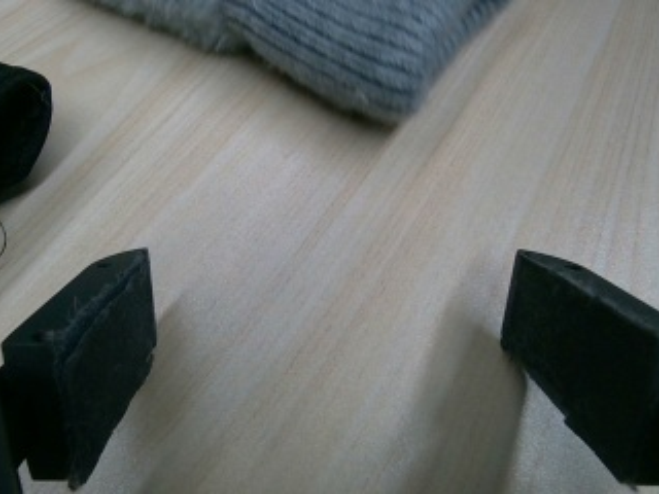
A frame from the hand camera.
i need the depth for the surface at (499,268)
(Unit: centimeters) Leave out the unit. 11.8
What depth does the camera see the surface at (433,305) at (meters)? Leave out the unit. 0.112
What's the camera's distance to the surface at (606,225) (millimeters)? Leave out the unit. 127
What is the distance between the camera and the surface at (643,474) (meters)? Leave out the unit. 0.066
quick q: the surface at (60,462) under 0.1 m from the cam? Yes.
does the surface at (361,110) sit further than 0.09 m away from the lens Yes.
